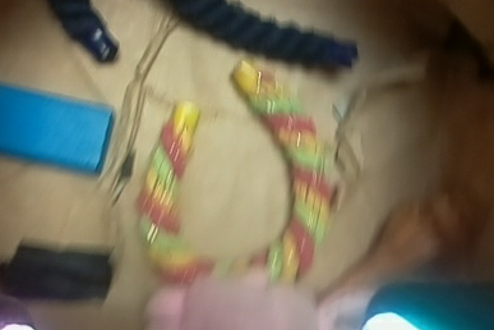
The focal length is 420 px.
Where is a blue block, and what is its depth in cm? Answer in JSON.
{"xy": [38, 127], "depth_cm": 19.1}
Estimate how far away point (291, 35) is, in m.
0.21
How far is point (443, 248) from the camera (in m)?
0.19
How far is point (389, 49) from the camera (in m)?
0.22
